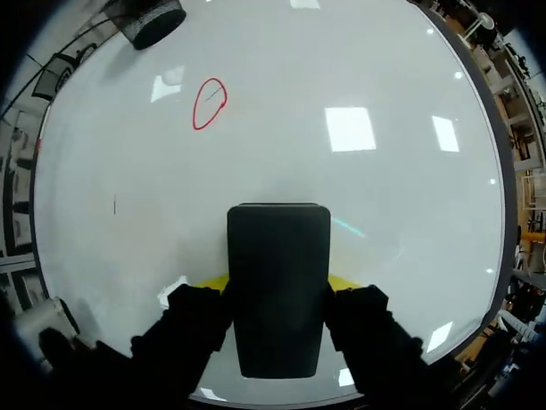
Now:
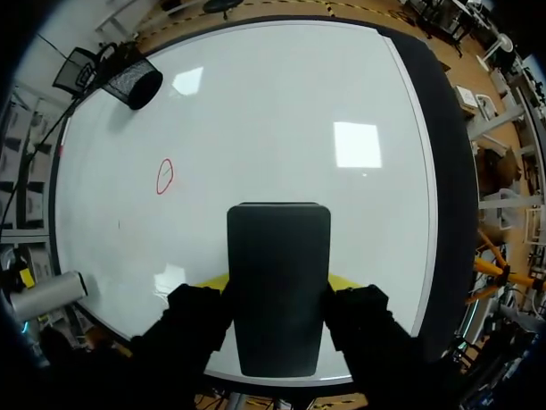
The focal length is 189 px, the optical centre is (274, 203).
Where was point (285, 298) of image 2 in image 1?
moved
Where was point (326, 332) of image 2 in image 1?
[450, 294]
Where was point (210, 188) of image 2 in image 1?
[304, 108]
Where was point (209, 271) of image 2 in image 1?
hidden
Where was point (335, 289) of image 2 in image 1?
on the gripper
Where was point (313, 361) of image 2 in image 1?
on the gripper
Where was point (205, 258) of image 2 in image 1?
hidden
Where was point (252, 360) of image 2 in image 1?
on the gripper
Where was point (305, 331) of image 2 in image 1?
on the gripper
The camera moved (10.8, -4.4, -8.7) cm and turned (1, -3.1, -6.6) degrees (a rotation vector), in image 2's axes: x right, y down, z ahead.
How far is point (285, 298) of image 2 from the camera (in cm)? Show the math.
Match in image 1: it moved, so can't triangulate
Depth: about 8.5 cm
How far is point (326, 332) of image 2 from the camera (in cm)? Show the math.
Match in image 1: (450, 294)
Lens distortion: too large to triangulate
Depth: about 18.2 cm
